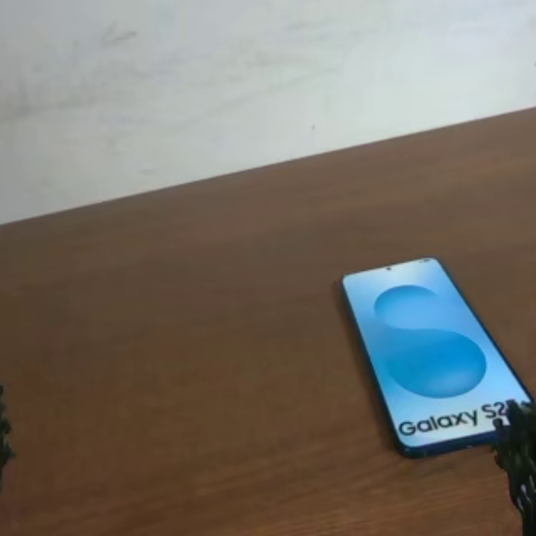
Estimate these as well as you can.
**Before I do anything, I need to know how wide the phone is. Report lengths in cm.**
approximately 7 centimeters

